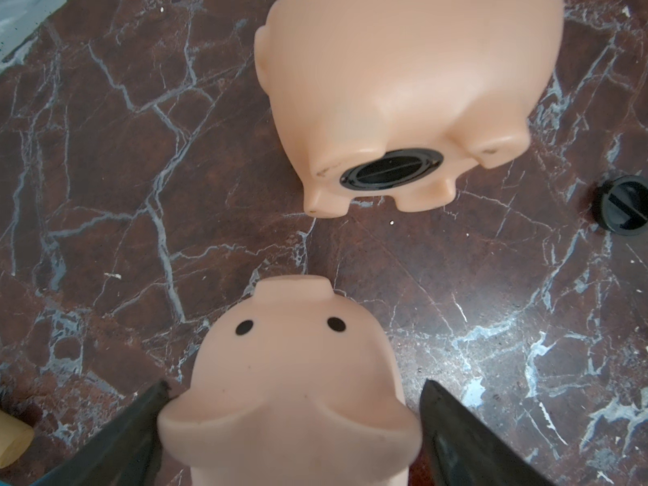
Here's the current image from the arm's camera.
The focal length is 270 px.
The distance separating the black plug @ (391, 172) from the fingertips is 9.7 cm.
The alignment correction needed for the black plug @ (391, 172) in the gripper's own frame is 4.5 cm to the right and 5.8 cm up.
